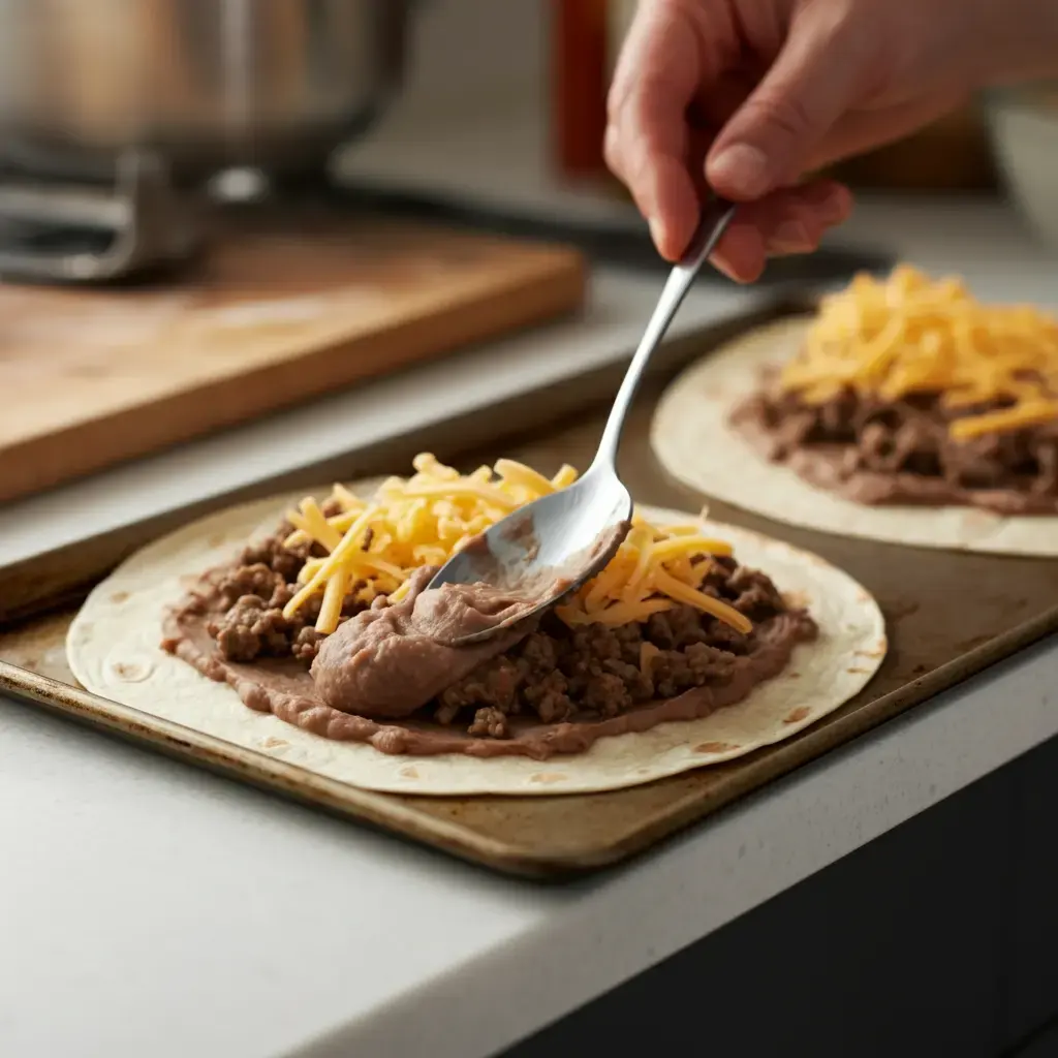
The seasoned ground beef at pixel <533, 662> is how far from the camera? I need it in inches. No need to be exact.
I'd estimate 26 in.
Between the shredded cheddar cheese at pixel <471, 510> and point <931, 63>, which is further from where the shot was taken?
My answer is point <931, 63>.
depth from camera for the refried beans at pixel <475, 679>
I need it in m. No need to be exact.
The refried beans at pixel <475, 679> sits about 0.66 m away.
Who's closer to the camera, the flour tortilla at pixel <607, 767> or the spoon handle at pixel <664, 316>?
The flour tortilla is closest.
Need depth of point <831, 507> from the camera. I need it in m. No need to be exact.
Point <831, 507> sits about 0.80 m away.
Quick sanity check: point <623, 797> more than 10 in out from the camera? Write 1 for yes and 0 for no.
1
